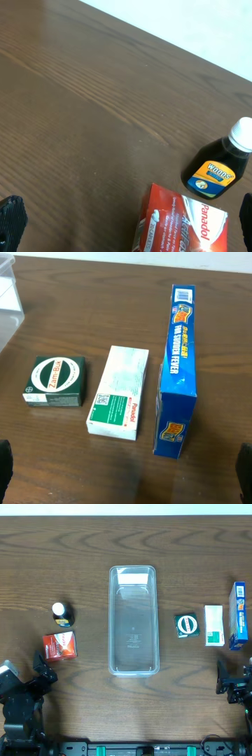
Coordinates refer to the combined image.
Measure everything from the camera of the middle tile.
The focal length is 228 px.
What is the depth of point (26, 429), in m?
0.248
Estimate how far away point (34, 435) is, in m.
0.243
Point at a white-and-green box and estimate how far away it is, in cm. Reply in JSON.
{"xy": [120, 392], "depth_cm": 25.0}
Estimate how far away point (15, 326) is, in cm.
36.3
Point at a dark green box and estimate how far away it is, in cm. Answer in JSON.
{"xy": [54, 381], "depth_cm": 26.1}
